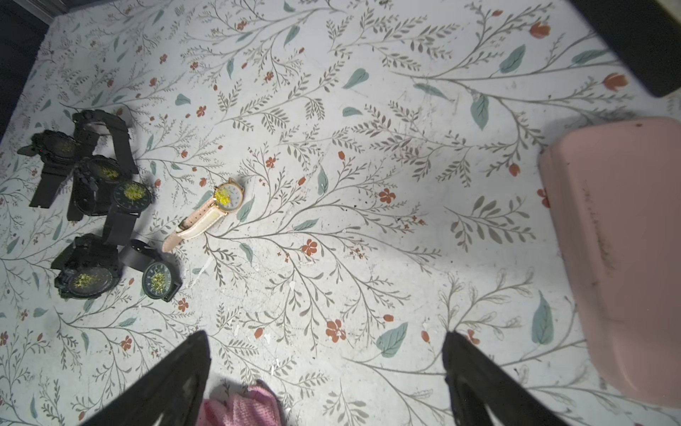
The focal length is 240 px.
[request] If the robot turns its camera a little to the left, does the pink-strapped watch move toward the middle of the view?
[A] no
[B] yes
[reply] B
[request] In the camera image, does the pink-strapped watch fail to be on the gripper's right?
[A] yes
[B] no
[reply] A
